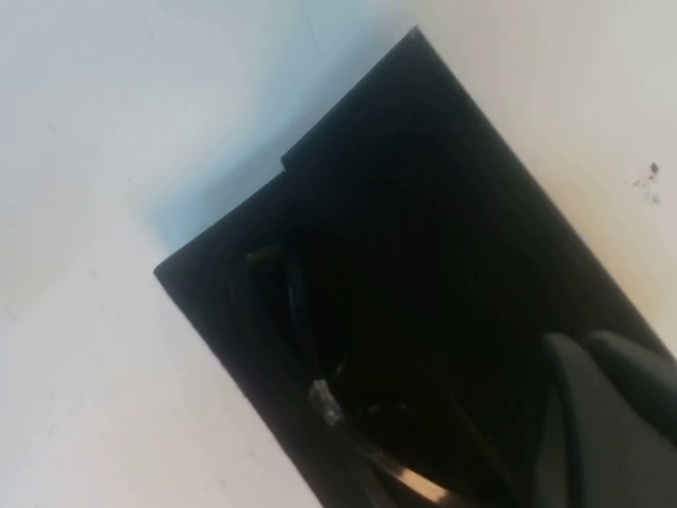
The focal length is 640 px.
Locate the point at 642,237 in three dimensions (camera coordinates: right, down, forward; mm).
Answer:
(130, -13, 274)

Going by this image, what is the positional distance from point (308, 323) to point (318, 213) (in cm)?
4.3

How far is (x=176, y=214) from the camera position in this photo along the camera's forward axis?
0.956 ft

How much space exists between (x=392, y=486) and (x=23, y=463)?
0.554ft

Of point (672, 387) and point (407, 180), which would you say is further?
point (407, 180)

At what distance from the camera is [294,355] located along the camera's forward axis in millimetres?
249

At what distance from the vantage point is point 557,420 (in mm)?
80

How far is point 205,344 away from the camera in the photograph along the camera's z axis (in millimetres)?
256

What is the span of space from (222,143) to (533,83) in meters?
0.143

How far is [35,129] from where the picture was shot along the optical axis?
305 millimetres

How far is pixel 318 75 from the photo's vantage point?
29.9 cm

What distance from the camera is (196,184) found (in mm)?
296

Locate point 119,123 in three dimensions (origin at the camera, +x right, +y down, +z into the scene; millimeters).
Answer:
(-102, -68, 302)

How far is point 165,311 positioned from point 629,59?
9.02 inches

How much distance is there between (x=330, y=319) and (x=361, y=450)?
51mm

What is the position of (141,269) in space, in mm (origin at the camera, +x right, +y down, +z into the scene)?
(-88, 1, 289)

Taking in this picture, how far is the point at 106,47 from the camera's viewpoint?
0.310 m

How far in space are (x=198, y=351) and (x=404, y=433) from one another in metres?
0.096

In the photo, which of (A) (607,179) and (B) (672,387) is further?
(A) (607,179)

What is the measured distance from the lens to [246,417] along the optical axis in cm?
27.4
